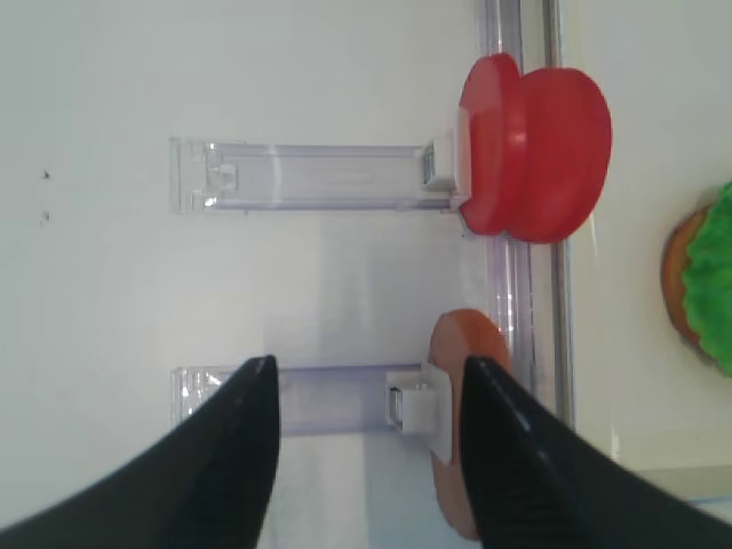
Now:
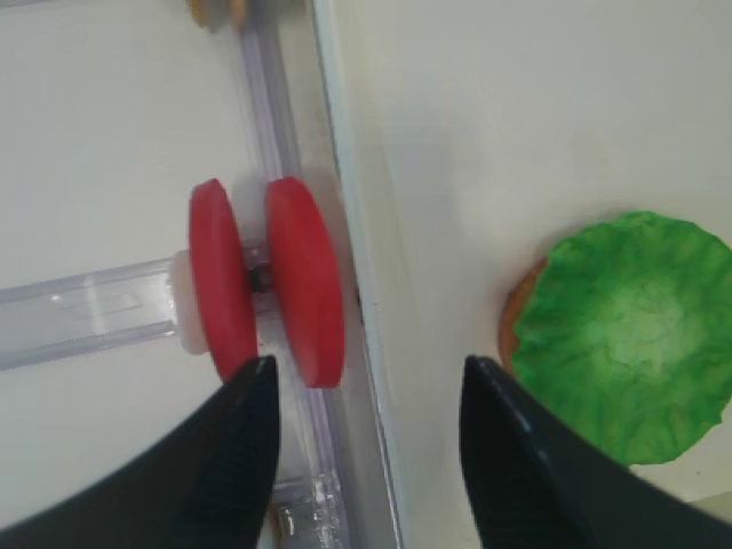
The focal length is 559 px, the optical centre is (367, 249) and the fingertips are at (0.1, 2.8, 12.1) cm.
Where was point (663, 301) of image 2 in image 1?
out of view
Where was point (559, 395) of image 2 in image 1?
[720, 316]
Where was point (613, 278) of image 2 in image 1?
out of view
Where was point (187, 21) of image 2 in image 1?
out of view
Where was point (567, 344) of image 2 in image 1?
[728, 274]
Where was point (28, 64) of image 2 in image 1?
out of view
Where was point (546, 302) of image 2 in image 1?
[717, 230]
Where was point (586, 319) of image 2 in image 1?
out of view
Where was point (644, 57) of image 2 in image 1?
out of view
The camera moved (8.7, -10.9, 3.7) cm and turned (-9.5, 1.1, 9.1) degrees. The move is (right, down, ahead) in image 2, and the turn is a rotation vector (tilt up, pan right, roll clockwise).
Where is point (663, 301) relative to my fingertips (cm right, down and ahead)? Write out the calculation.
In image 1: out of view, so can't triangulate
Depth ≈ 25.9 cm
Right of the camera = (x − centre x) × depth ÷ focal length = (663 − 367) × 25.9 ÷ 559 = 13.7 cm
Down from the camera = (y − centre y) × depth ÷ focal length = (301 − 249) × 25.9 ÷ 559 = 2.4 cm
Offset = (right, down, depth) − fingertips = (13.7, 2.4, 25.9) − (0.1, 2.8, 12.1) = (13.6, -0.4, 13.8) cm
Between the fingers? no
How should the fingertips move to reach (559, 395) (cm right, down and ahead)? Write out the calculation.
In image 1: (720, 316)
Lens distortion: small
With the camera's turn undone = (720, 316) rotated by (9.5, -1.1, -9.1) degrees = (705, 168)
Parallax in y = 168 − 395 = -227 px
Pixels from centre = 168 − 249 = -81 px
Depth = (focal length × move down − pixels from centre × move ahead) ÷ parallax = (559 × (-10.9) − (-81) × 3.7) ÷ (-227) = (-6093.1 − (-299.7)) ÷ (-227) = -5793.4 ÷ (-227) = 25.5 cm
Right of the camera = (x − centre x) × depth ÷ focal length = (559 − 367) × 25.5 ÷ 559 = 8.8 cm
Down from the camera = (y − centre y) × depth ÷ focal length = (395 − 249) × 25.5 ÷ 559 = 6.7 cm
Offset = (right, down, depth) − fingertips = (8.8, 6.7, 25.5) − (0.1, 2.8, 12.1) = (8.7, 3.9, 13.4) cm
Between the fingers? no
